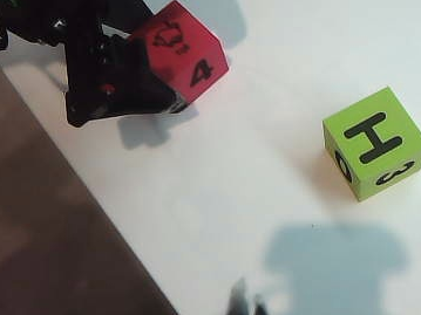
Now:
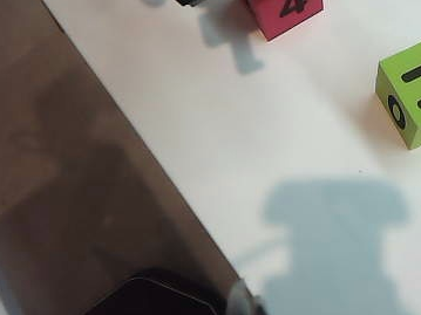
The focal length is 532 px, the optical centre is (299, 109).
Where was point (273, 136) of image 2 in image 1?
[229, 196]
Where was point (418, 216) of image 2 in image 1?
[370, 266]
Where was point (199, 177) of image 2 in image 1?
[158, 241]
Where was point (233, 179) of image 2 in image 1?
[191, 241]
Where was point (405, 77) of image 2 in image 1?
[347, 134]
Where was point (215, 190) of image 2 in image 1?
[173, 253]
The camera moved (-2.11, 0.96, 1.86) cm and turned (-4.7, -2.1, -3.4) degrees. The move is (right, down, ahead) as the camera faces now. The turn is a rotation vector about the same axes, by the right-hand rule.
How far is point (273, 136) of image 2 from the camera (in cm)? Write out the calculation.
Same point in image 1: (229, 196)
Lens distortion: small
With the camera's turn undone = (229, 196) rotated by (4.7, 2.1, 3.4) degrees = (246, 148)
Shift in x = 246 - 273 = -27 px
Pixels from centre = 246 - 299 = -53 px
Depth = (focal length * move right - pixels from centre * move ahead) / shift = (532 * (-2.11) - (-53) * 1.86) / (-27) = (-1122.52 - (-98.58)) / (-27) = -1023.94 / (-27) = 37.9 cm
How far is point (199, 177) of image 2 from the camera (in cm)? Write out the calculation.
Same point in image 1: (158, 241)
Lens distortion: small
With the camera's turn undone = (158, 241) rotated by (4.7, 2.1, 3.4) degrees = (175, 187)
Shift in x = 175 - 199 = -24 px
Pixels from centre = 175 - 299 = -124 px
Depth = (focal length * move right - pixels from centre * move ahead) / shift = (532 * (-2.11) - (-124) * 1.86) / (-24) = (-1122.52 - (-230.64)) / (-24) = -891.88 / (-24) = 37.2 cm
